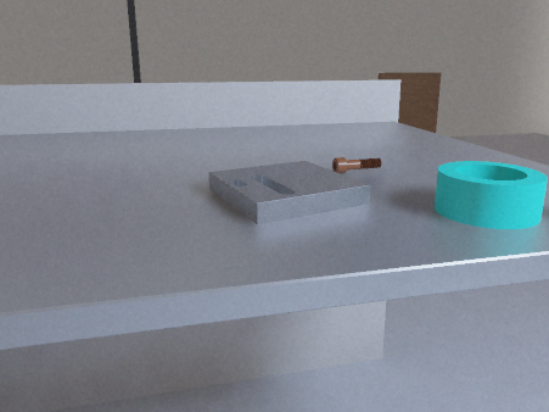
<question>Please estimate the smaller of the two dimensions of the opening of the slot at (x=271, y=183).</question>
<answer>2.0 centimeters</answer>
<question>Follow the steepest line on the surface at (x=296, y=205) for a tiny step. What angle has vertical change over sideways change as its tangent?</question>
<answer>90°</answer>
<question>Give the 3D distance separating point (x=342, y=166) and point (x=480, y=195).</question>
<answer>25.1 centimeters</answer>
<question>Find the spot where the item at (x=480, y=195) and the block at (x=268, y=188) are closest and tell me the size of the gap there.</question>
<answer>7.7 centimeters</answer>
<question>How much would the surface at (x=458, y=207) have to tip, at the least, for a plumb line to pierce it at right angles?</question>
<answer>90°</answer>
